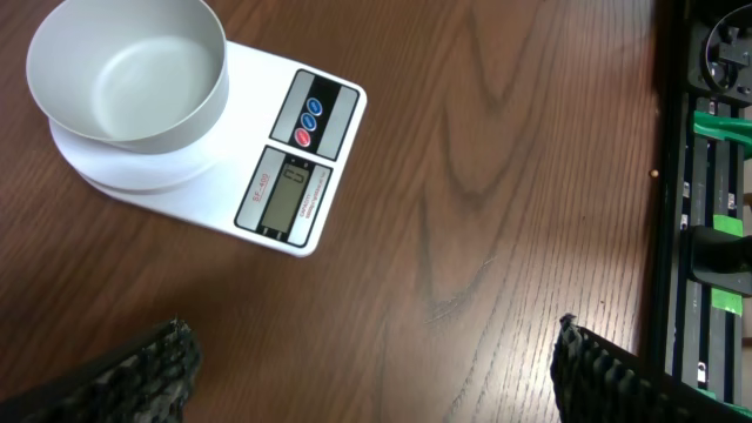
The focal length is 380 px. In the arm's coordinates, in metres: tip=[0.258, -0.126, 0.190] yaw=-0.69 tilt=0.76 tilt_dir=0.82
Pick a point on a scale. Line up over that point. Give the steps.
Scale: pixel (247, 183)
Where the gripper would land: (362, 334)
Offset right in the image: about -0.090 m
Offset up in the image: about 0.109 m
Image right, in the arm's axes = (cos(yaw), sin(yaw)) = (cos(-0.69), sin(-0.69)) = (0.771, -0.637)
Image up, in the arm's axes = (-sin(yaw), cos(yaw)) = (0.637, 0.771)
Move = offset right * image right + offset up * image up = -0.090 * (0.771, -0.637) + 0.109 * (0.637, 0.771) = (0.000, 0.141) m
Target = tip + move = (0.258, -0.126) + (0.000, 0.141) = (0.258, 0.015) m
Length of the move = sqrt(0.000^2 + 0.141^2) = 0.141 m
Lined up before the move (within 0.02 m)? 0.141 >= 0.02, so no
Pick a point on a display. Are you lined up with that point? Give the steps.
Display: pixel (294, 176)
Where the gripper would land: (362, 334)
Offset right in the image: about -0.056 m
Offset up in the image: about 0.118 m
Image right, in the arm's axes = (cos(yaw), sin(yaw)) = (cos(-0.69), sin(-0.69)) = (0.771, -0.637)
Image up, in the arm's axes = (-sin(yaw), cos(yaw)) = (0.637, 0.771)
Move = offset right * image right + offset up * image up = -0.056 * (0.771, -0.637) + 0.118 * (0.637, 0.771) = (0.032, 0.127) m
Target = tip + move = (0.258, -0.126) + (0.032, 0.127) = (0.290, 0.001) m
Length of the move = sqrt(0.032^2 + 0.127^2) = 0.131 m
Lined up (within 0.02 m)? 0.131 >= 0.02, so no
